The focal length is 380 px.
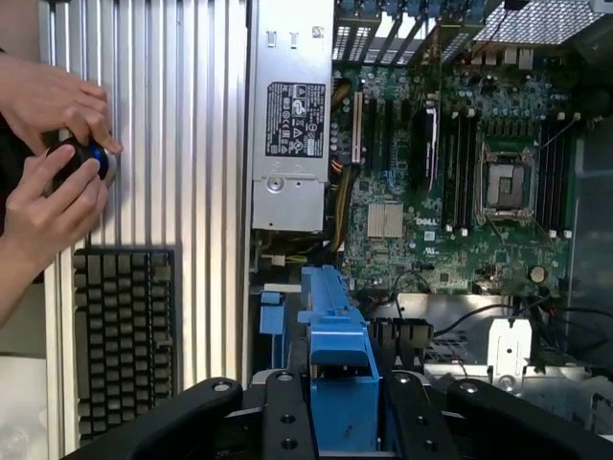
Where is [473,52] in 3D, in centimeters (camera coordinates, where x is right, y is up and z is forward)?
(20.4, 22.2, 45.4)

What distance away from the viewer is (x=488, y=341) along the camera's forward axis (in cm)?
41.6

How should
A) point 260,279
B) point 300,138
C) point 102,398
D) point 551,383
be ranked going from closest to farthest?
point 300,138
point 260,279
point 551,383
point 102,398

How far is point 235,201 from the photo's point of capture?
19.90 inches

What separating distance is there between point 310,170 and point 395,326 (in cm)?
20.3

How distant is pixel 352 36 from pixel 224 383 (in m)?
0.394

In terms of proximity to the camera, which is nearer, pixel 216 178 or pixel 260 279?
pixel 260 279

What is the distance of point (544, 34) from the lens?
1.335 ft

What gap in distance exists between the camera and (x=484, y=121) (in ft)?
1.569

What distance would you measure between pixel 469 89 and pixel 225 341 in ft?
1.514

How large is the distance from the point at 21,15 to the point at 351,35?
45.0 cm

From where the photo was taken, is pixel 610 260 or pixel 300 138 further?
pixel 610 260

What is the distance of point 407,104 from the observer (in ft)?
1.552

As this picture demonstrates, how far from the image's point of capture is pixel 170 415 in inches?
3.42

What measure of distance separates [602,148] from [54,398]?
2.555 ft

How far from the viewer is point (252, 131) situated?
1.077 ft

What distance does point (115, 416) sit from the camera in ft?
1.585

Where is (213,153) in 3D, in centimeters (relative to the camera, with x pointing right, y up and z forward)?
(-12.4, 10.7, 50.1)

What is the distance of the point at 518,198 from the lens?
0.484 metres

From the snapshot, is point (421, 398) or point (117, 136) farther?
point (117, 136)

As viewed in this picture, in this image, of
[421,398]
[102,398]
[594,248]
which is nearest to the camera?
[421,398]

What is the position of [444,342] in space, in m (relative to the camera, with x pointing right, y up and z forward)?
(0.175, -0.136, 0.473)

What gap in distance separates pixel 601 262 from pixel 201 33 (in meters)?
0.568
